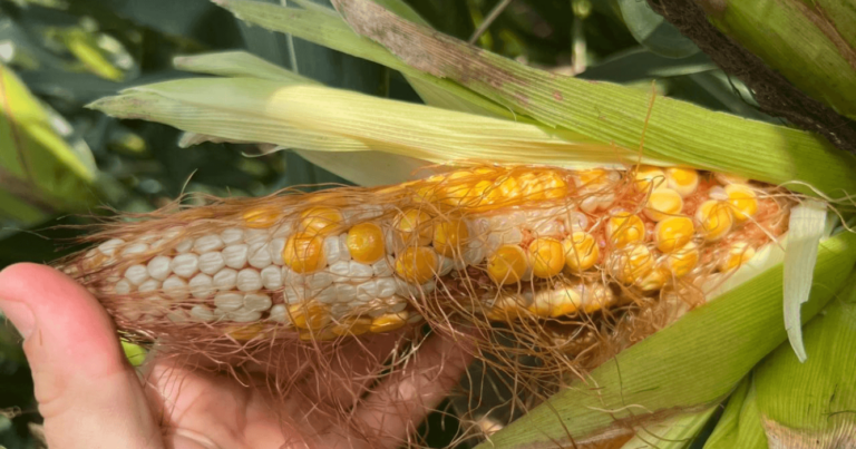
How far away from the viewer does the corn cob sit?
171 millimetres from the camera.
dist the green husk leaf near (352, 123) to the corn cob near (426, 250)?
It's about 38 millimetres.
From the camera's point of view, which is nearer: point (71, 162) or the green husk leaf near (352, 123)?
Should be the green husk leaf near (352, 123).
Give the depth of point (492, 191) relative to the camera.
It's about 174 millimetres away.
